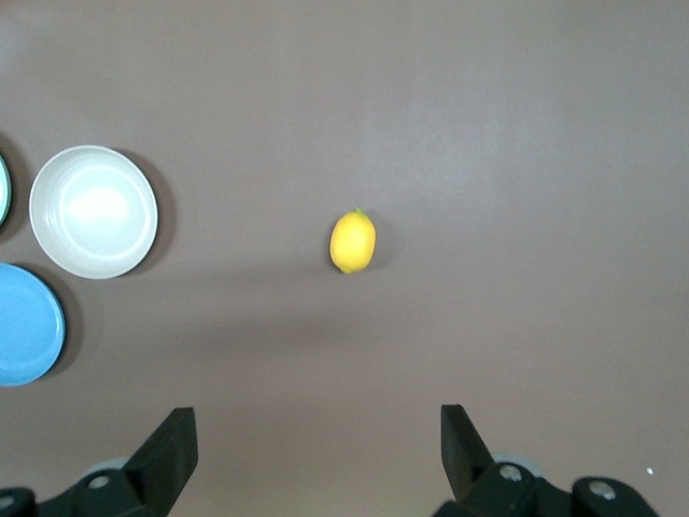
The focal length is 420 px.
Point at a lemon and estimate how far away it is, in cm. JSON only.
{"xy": [352, 241], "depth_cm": 55.9}
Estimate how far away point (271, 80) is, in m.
0.601
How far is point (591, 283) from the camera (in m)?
0.607
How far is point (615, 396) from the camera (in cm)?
62.4
